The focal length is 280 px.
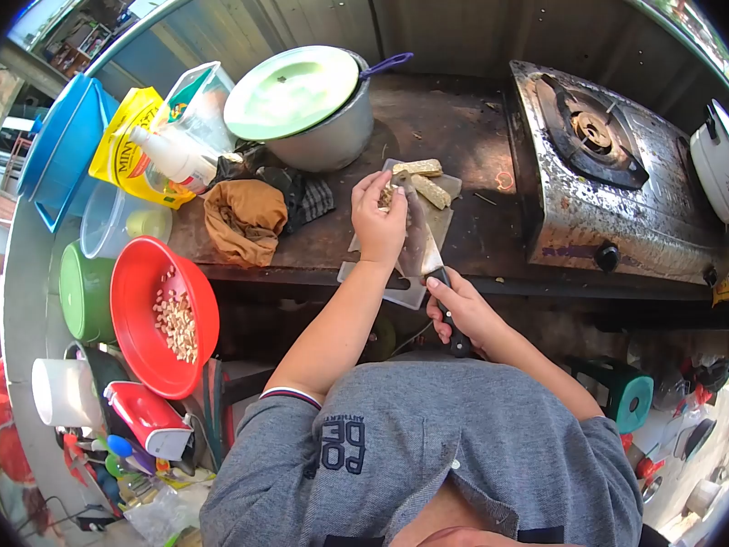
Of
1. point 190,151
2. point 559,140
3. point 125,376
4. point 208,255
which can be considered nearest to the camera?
point 559,140

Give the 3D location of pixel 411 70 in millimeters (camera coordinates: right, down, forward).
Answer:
(109, -475, 524)

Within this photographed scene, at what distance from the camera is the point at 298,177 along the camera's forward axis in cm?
46.8

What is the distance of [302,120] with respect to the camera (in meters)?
0.375

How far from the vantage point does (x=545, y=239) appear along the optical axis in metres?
0.329

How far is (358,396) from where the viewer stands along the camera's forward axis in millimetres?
235

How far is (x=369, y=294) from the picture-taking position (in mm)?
350

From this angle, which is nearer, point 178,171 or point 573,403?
point 573,403

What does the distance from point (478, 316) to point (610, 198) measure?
0.932 ft

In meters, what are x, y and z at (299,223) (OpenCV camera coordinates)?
(-0.116, -0.088, 0.486)

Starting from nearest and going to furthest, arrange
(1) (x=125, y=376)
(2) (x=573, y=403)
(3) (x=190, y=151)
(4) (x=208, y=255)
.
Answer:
(2) (x=573, y=403), (3) (x=190, y=151), (4) (x=208, y=255), (1) (x=125, y=376)

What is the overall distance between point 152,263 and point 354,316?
0.532 metres

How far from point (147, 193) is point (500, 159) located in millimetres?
725

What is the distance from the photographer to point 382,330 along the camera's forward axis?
3.608 ft

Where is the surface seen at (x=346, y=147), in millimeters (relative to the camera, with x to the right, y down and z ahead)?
(-31, -213, 439)

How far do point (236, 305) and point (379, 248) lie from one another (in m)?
1.094

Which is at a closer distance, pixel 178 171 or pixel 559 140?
pixel 559 140

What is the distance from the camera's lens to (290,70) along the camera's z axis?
0.394 meters

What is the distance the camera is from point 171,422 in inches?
16.23

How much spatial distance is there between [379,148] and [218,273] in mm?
403

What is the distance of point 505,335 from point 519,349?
0.025 meters

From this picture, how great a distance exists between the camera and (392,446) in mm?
191
